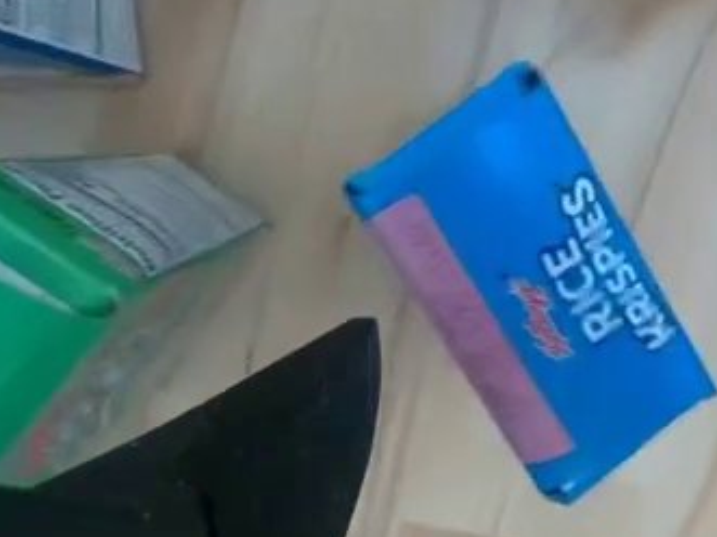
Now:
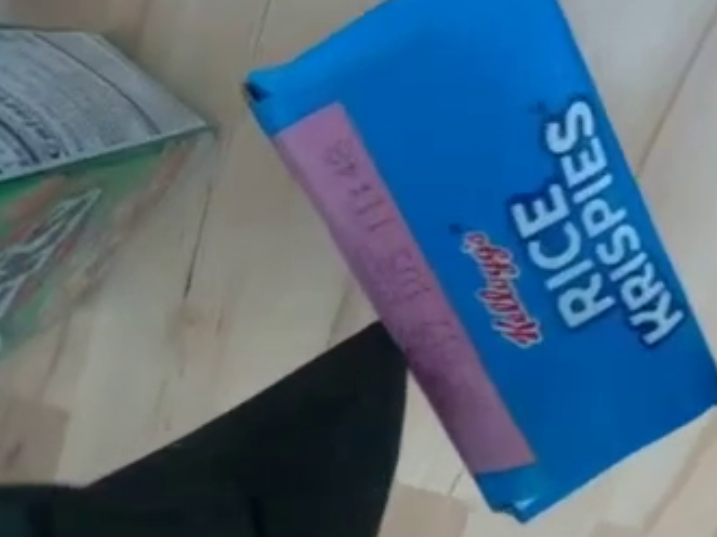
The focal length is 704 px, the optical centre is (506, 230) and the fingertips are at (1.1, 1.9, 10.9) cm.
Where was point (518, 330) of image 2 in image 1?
[554, 347]
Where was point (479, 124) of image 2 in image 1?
[517, 198]
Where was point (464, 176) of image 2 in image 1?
[506, 237]
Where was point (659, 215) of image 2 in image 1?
[651, 256]
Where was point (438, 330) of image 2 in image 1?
[495, 352]
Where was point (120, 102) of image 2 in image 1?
[204, 208]
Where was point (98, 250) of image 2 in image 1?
[185, 333]
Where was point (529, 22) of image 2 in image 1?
[542, 128]
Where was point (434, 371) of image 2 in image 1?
[493, 385]
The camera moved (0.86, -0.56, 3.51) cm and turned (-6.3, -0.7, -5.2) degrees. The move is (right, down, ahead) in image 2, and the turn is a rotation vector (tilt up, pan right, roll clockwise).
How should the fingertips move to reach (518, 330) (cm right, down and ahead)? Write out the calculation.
Match in image 1: (554, 347)
Lens distortion: small
Corrected for the turn = (554, 347) rotated by (6.3, 0.7, 5.2) degrees = (555, 273)
Disparity in y = 273 − 330 = -57 px
Pixels from centre = 273 − 230 = 43 px
Depth = (focal length × move down − pixels from centre × move ahead) / disparity = (704 × (-0.56) − 43 × 3.51) / (-57) = (-394.24 − 150.93) / (-57) = -545.17 / (-57) = 9.6 cm
Right of the camera = (x − centre x) × depth / focal length = (518 − 506) × 9.6 / 704 = 0.2 cm
Down from the camera = (y − centre y) × depth / focal length = (330 − 230) × 9.6 / 704 = 1.4 cm
From the fingertips = (right, down, depth) − fingertips = (0.2, 1.4, 9.6) − (1.1, 1.9, 10.9) = (-0.9, -0.5, -1.3) cm
Would the fingertips close on that exact spot? yes
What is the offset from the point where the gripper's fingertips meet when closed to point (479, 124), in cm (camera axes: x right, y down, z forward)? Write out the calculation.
Match in image 1: (517, 198)
Lens distortion: small
Corrected for the turn = (517, 198) rotated by (6.3, 0.7, 5.2) degrees = (532, 121)
Disparity in x = 532 − 479 = 53 px
Pixels from centre = 532 − 506 = 26 px
Depth = (focal length × move right − pixels from centre × move ahead) / disparity = (704 × 0.86 − 26 × 3.51) / 53 = (605.44 − 91.26) / 53 = 514.18 / 53 = 9.7 cm
Right of the camera = (x − centre x) × depth / focal length = (479 − 506) × 9.7 / 704 = -0.4 cm
Down from the camera = (y − centre y) × depth / focal length = (124 − 230) × 9.7 / 704 = -1.5 cm
From the fingertips = (right, down, depth) − fingertips = (-0.4, -1.5, 9.7) − (1.1, 1.9, 10.9) = (-1.5, -3.4, -1.2) cm
Would the fingertips close on that exact spot? no
